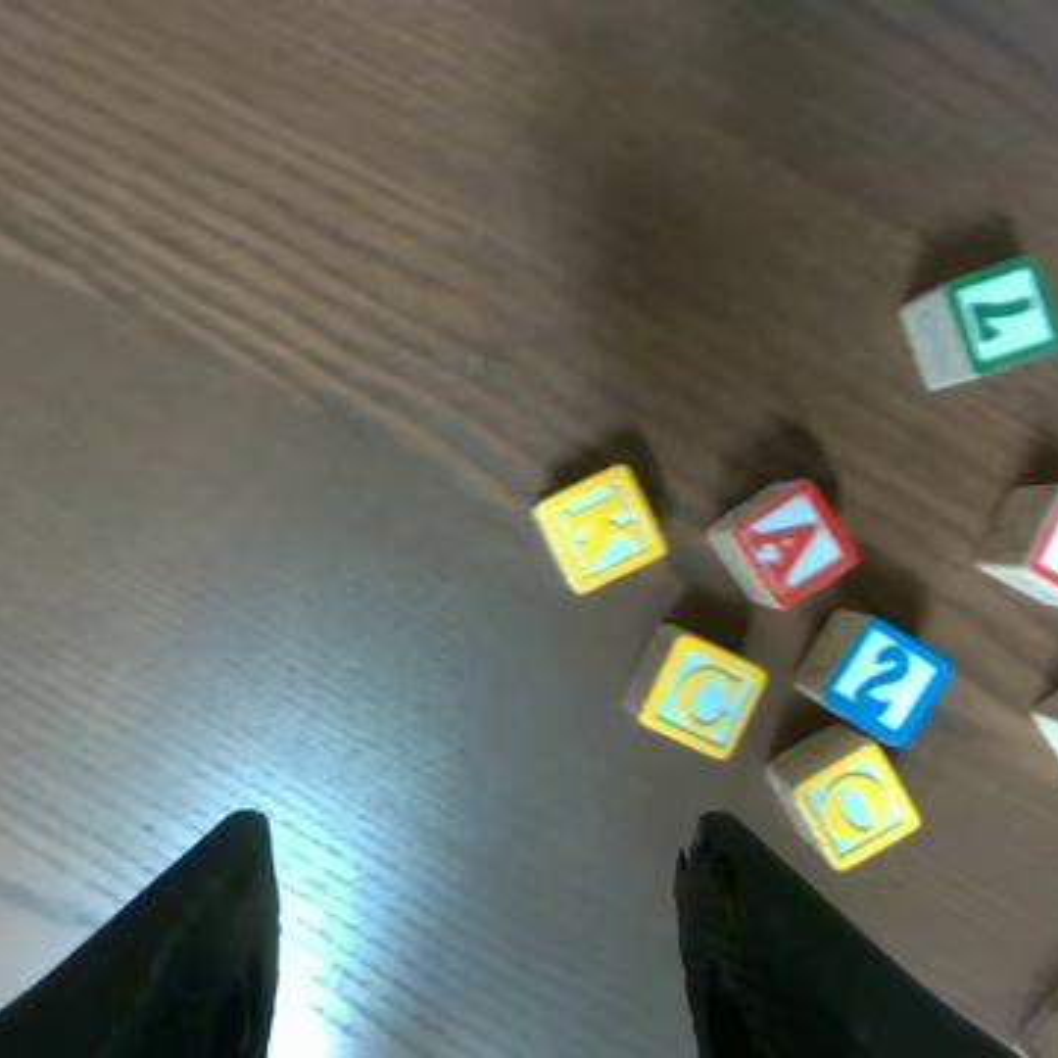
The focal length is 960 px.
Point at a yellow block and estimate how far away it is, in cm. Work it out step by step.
Pixel: (598, 524)
Edge pixels: (554, 551), (647, 507)
Size in the image = sqrt((647 - 554)^2 + (551 - 507)^2) = 103 px
Actual size ≈ 3.1 cm
Distance = focal length * actual size / size in the image = 960 * 3.1 / 103 = 28.9 cm
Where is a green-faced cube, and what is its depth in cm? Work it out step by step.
Pixel: (983, 324)
Edge pixels: (967, 278), (999, 372)
Size in the image = sqrt((999 - 967)^2 + (372 - 278)^2) = 99 px
Actual size ≈ 3.0 cm
Distance = focal length * actual size / size in the image = 960 * 3.0 / 99 = 29.1 cm
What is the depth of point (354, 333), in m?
0.316
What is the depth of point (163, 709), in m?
0.317
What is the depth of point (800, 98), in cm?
31.4
